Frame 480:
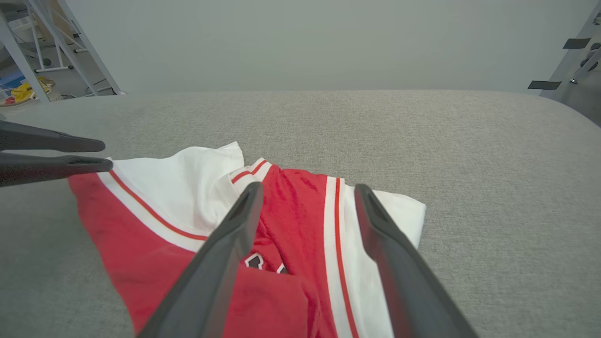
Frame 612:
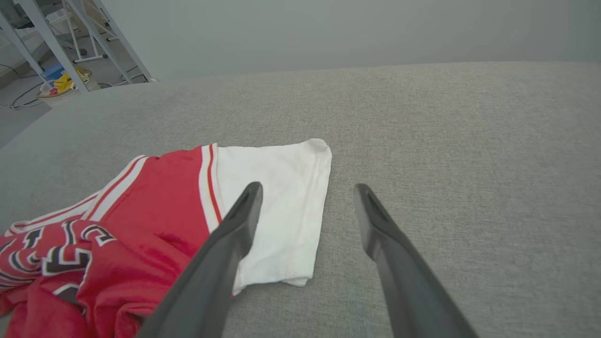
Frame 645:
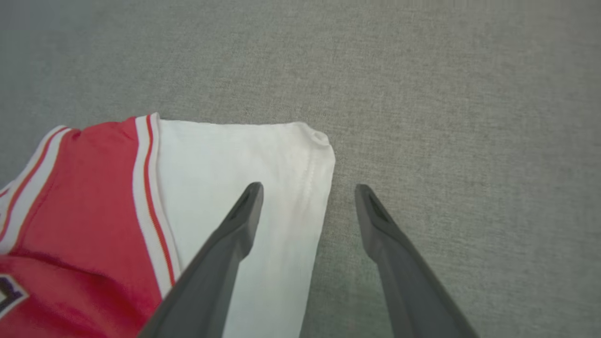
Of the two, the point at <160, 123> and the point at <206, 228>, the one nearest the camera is the point at <206, 228>.
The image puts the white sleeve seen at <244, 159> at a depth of 14.2 cm.
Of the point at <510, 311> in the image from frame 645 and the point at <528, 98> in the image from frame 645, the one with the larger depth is the point at <528, 98> in the image from frame 645.
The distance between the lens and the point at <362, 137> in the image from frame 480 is 27.6 cm.
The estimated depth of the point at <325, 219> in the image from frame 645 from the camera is 12.9 cm.
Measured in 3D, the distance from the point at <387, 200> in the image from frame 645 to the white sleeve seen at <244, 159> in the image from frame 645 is 8.7 cm.
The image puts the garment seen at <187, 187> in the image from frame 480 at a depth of 21.0 cm.
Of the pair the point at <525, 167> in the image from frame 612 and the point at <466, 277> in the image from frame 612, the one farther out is the point at <525, 167> in the image from frame 612.
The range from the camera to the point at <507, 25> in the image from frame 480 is 44.1 cm.
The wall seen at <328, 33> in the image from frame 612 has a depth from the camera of 50.9 cm.
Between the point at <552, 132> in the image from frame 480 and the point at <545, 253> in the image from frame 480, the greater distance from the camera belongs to the point at <552, 132> in the image from frame 480.
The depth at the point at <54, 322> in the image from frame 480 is 16.1 cm.
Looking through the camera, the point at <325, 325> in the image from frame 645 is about 11.5 cm away.
